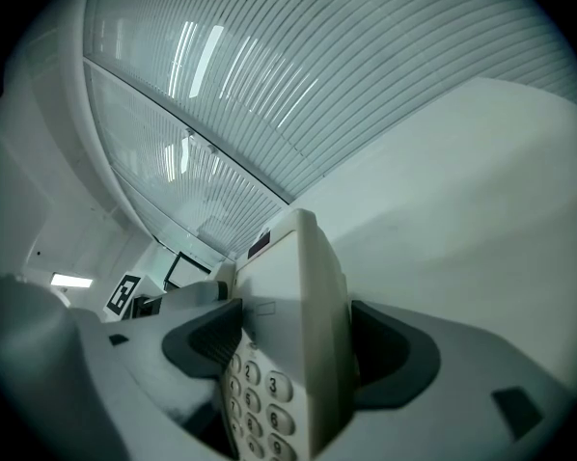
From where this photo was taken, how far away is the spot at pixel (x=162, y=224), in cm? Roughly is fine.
148 cm

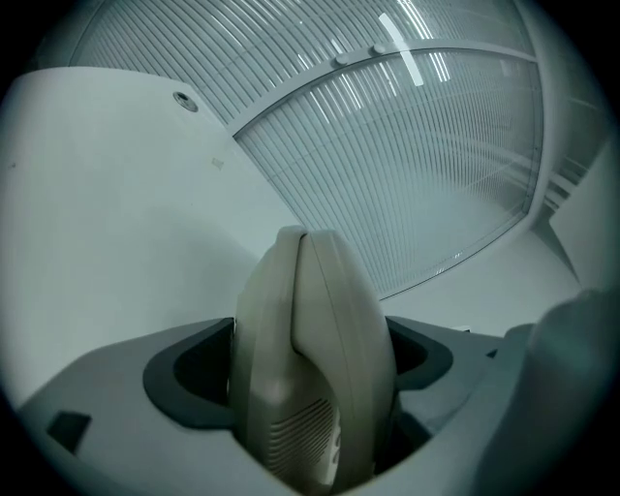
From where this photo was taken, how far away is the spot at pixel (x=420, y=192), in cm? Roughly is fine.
46 cm

